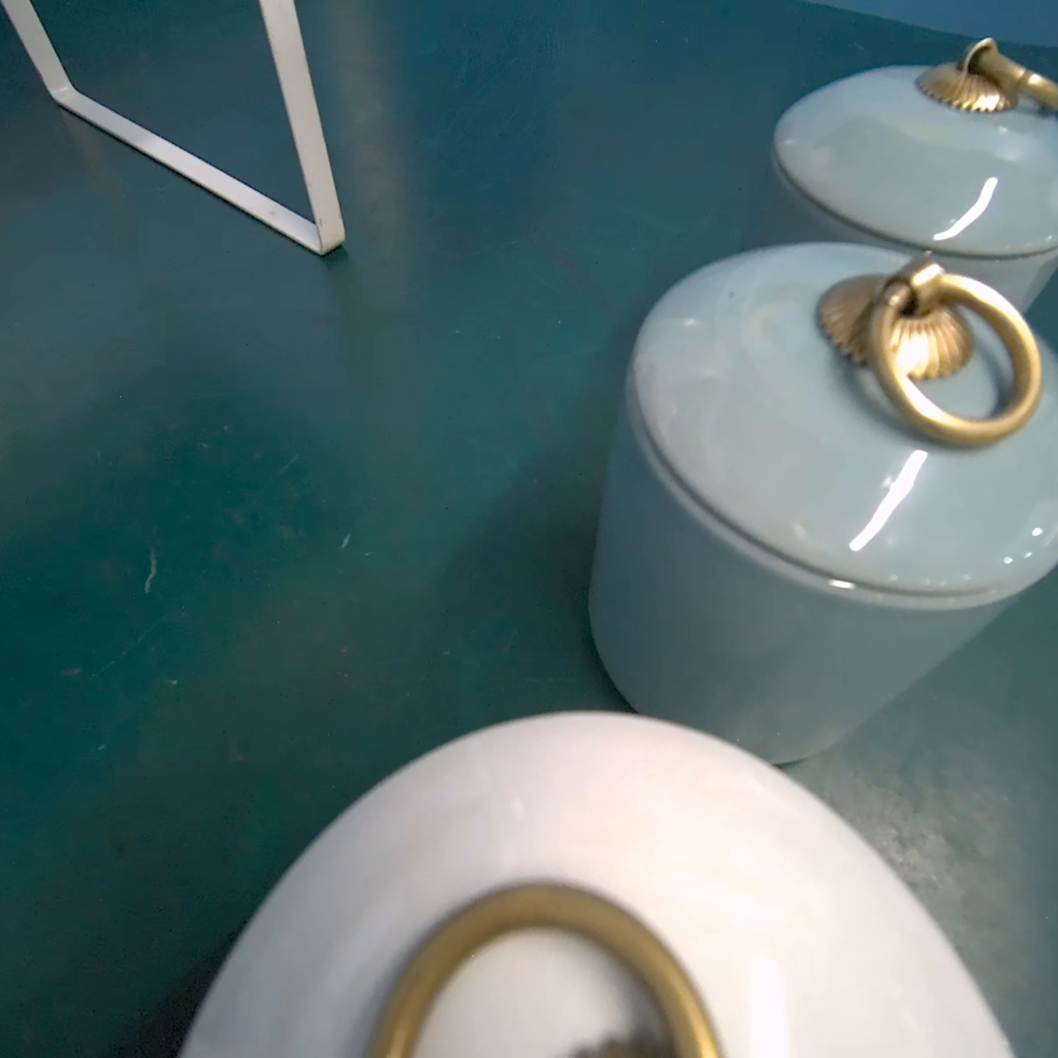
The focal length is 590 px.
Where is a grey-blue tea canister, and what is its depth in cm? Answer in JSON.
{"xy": [857, 457], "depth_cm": 8.0}
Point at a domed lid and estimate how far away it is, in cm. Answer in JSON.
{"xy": [775, 428], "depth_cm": 8.3}
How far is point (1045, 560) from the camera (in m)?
0.083
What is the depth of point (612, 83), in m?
0.322
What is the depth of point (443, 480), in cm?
17.8
